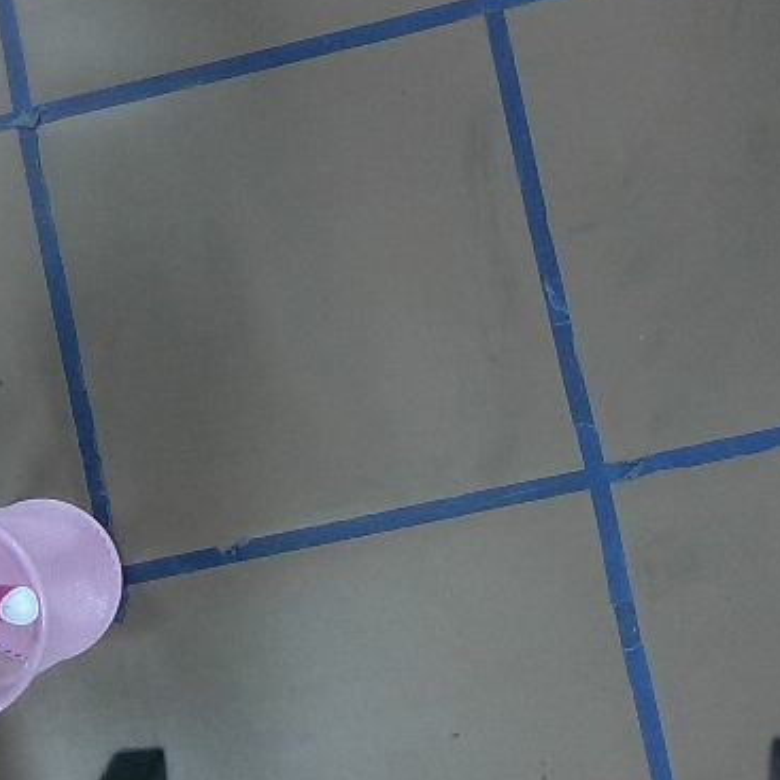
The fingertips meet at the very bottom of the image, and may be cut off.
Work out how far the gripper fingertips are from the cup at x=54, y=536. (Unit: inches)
13.0 inches

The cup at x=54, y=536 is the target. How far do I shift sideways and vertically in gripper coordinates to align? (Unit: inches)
left 6.5 inches and down 1.2 inches

